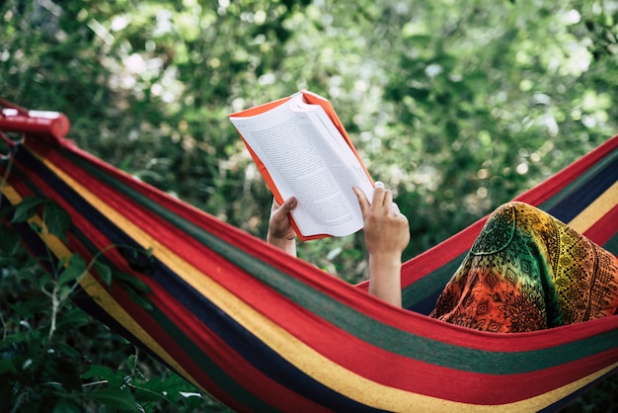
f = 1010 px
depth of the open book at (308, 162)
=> 144.4 centimeters
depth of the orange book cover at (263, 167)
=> 154.3 centimeters
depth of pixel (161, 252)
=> 133.5 centimeters
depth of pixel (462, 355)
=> 137.7 centimeters
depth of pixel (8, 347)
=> 130.9 centimeters
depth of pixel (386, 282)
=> 139.9 centimeters
